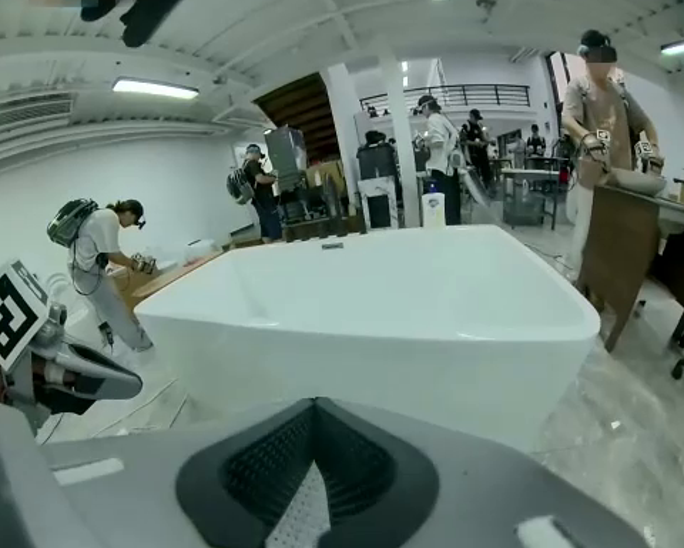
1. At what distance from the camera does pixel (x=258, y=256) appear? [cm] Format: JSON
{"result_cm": 116.1}
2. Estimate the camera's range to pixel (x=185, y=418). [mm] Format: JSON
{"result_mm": 758}
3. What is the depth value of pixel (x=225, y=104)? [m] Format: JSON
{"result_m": 2.957}
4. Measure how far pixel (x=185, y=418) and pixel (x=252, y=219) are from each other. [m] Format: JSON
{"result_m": 4.782}
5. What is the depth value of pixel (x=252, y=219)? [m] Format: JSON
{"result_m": 4.862}
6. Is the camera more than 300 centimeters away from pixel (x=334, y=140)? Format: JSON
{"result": true}
